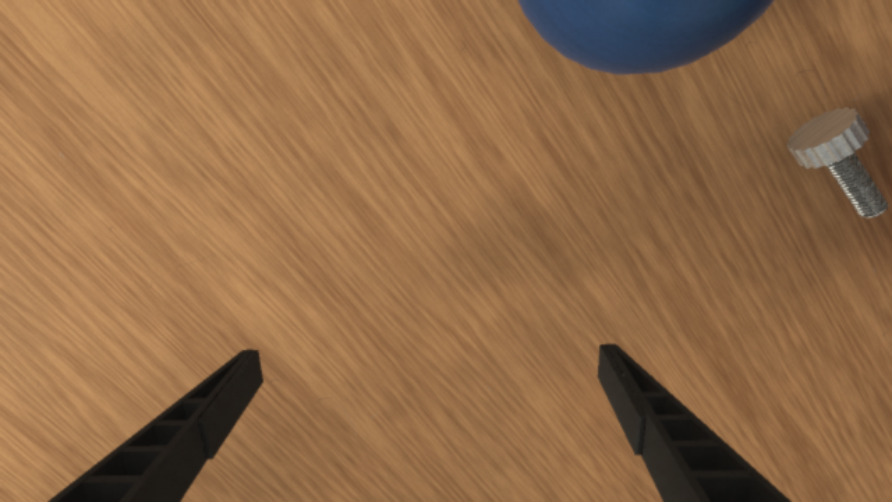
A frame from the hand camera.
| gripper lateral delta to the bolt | 12 centimeters to the right |
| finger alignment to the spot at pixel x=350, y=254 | 3 centimeters to the left; 2 centimeters up |
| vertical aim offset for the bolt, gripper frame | 6 centimeters up |
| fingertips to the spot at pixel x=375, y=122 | 8 centimeters |
